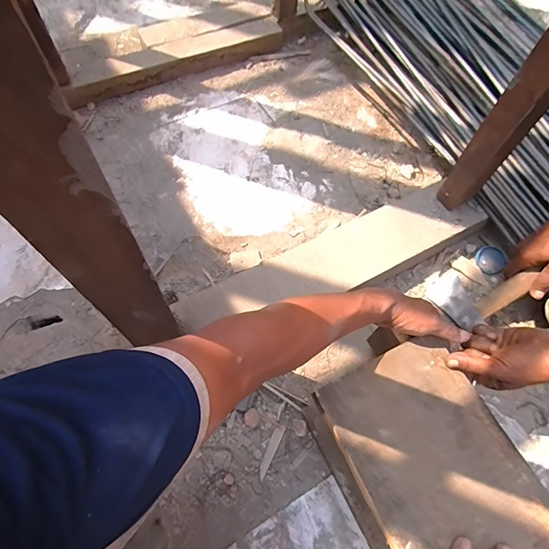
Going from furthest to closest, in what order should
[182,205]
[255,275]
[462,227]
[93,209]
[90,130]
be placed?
[90,130]
[182,205]
[462,227]
[255,275]
[93,209]

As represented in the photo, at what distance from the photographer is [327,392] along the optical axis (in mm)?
441

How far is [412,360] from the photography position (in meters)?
0.470

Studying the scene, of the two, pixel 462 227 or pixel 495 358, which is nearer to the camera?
pixel 495 358

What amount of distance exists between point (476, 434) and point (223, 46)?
967 mm

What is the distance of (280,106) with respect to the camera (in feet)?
2.860

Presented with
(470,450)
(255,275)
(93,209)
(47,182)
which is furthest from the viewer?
(255,275)

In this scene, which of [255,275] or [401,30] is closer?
[255,275]

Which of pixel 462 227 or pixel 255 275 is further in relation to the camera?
pixel 462 227

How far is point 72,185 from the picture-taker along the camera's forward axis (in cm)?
22.1

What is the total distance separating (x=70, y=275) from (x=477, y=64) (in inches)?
37.88

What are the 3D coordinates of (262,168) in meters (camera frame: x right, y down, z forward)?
(-0.028, -0.235, 0.783)

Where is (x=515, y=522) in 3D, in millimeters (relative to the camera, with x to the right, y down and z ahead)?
(267, 275, 391)

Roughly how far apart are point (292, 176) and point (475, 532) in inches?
25.90

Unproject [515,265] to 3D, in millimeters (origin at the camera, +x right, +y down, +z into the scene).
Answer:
(407, -16, 598)

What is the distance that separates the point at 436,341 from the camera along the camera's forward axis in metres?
0.482

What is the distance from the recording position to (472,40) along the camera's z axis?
0.829 m

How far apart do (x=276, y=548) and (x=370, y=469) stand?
0.200m

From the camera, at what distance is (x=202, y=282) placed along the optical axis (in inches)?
25.56

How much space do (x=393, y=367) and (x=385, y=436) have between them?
0.284 feet

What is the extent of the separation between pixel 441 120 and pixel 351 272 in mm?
416

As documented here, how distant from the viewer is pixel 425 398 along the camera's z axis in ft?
1.475

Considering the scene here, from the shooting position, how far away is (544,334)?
430mm
